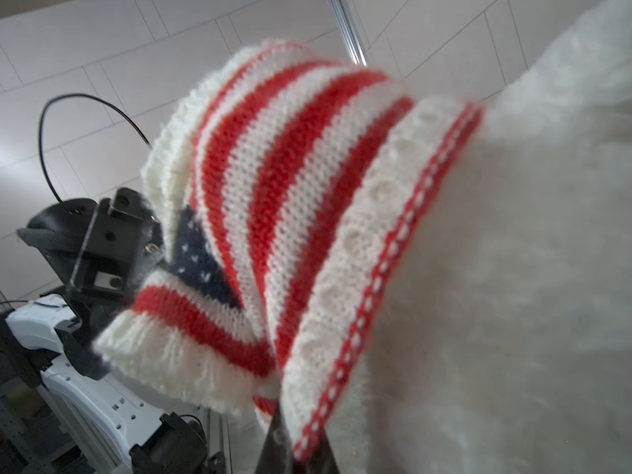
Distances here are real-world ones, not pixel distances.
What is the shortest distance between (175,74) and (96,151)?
0.263 metres

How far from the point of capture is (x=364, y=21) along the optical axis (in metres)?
0.753

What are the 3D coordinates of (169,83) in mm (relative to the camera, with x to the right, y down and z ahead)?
(-377, -364, 668)

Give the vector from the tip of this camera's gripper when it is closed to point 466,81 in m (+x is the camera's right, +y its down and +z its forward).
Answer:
(0.317, -0.356, 0.521)

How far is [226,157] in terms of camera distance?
6.8cm

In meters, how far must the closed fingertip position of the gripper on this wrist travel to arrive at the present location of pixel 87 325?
0.252

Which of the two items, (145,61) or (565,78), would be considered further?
(145,61)

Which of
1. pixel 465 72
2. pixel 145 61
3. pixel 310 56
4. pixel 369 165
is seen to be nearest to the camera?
pixel 369 165

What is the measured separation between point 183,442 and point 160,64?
0.776 meters

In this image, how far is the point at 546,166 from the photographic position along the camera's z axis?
2.86 inches

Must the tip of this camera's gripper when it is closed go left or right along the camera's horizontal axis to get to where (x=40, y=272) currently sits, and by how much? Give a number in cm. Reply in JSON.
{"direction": "left", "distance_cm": 62.7}

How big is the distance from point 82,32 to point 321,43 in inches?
23.37

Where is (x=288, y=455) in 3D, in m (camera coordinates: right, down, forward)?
(-0.007, 0.050, 0.062)

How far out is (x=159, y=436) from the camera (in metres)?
0.331

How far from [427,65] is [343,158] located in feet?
2.406

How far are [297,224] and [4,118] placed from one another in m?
0.874

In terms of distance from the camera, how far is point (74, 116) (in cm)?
59.0

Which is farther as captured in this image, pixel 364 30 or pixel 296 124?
pixel 364 30

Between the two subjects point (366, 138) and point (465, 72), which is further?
point (465, 72)

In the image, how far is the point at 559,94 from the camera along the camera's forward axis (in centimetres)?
7.6

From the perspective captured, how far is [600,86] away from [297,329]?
3.60 inches

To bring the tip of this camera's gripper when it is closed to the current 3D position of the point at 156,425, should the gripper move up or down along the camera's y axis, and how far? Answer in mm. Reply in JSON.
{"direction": "down", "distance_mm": 188}

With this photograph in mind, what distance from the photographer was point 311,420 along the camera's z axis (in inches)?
2.60

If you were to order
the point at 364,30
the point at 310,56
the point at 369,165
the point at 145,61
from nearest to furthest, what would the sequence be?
the point at 369,165
the point at 310,56
the point at 145,61
the point at 364,30

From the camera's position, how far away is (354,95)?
0.227 ft

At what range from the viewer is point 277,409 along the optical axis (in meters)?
0.079

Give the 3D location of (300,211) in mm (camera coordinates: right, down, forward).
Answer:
(-4, -5, 65)
